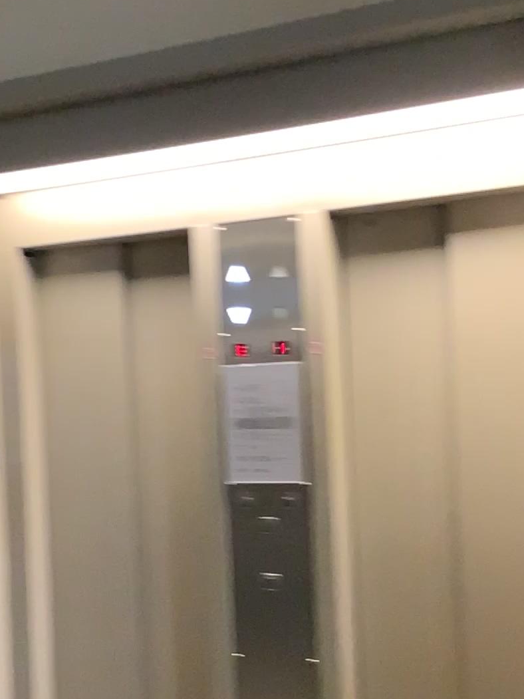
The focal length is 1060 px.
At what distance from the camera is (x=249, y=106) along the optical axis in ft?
11.4

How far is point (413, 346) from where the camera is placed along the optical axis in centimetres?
369

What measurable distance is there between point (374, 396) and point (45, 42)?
1.67 metres

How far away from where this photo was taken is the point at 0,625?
411 centimetres

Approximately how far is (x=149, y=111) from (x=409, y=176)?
0.89m

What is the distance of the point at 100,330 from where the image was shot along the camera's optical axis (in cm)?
420

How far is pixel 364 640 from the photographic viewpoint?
368 centimetres

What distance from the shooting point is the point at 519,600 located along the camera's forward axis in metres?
3.49

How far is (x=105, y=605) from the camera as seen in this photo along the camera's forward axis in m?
4.14

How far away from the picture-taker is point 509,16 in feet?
10.0

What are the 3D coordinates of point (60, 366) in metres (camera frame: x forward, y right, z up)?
(4.26, -0.81, -0.07)

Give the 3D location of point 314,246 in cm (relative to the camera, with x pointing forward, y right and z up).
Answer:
(371, 18, 36)

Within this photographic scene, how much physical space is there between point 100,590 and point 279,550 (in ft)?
2.87

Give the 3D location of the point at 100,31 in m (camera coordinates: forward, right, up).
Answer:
(3.60, -0.54, 1.06)

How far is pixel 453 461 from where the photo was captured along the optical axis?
362 cm
